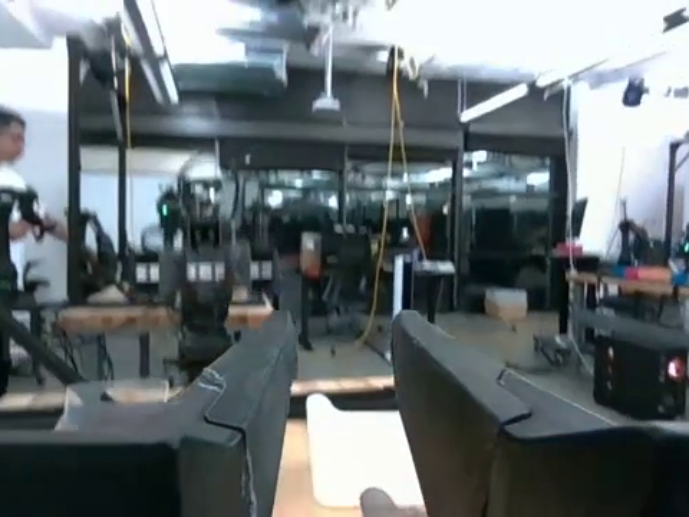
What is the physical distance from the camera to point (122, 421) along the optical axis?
0.645m

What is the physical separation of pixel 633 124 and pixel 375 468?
16.882 ft

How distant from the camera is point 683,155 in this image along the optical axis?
410.8cm

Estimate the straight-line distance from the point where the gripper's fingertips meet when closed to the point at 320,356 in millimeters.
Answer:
4334

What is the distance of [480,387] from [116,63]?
4780mm

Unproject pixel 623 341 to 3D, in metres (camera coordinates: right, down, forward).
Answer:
(1.801, 0.534, 3.171)

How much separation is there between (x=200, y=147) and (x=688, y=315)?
4.261 meters

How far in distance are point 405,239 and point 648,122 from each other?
8.081 ft

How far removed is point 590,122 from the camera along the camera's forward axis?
4.955m

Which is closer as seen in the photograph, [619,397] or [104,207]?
[619,397]

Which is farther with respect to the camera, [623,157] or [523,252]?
[523,252]

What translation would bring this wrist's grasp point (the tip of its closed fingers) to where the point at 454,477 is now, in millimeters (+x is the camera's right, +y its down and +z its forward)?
(16, 17, -34)

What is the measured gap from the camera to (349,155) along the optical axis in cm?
497.0

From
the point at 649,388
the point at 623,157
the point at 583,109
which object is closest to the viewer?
the point at 649,388

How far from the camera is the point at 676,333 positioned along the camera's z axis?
10.031ft

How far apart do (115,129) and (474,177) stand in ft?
12.273

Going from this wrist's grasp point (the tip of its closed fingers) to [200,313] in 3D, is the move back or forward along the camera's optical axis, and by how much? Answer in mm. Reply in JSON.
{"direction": "forward", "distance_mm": 461}

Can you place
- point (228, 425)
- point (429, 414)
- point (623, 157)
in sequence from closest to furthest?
point (228, 425) → point (429, 414) → point (623, 157)

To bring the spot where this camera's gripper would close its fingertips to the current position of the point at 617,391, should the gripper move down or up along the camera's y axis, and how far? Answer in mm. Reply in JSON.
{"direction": "down", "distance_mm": 842}

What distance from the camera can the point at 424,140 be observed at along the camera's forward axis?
5.152 metres

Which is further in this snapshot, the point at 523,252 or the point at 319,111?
the point at 523,252

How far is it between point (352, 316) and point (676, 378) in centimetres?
264.3

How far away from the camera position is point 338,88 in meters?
4.972

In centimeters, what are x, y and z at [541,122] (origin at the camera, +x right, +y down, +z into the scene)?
(219.4, -151.9, 538.9)

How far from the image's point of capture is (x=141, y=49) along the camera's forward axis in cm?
382.4

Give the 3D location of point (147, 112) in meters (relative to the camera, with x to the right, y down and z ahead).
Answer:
(-2.004, -1.480, 4.570)

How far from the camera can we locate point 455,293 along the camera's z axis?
5242mm
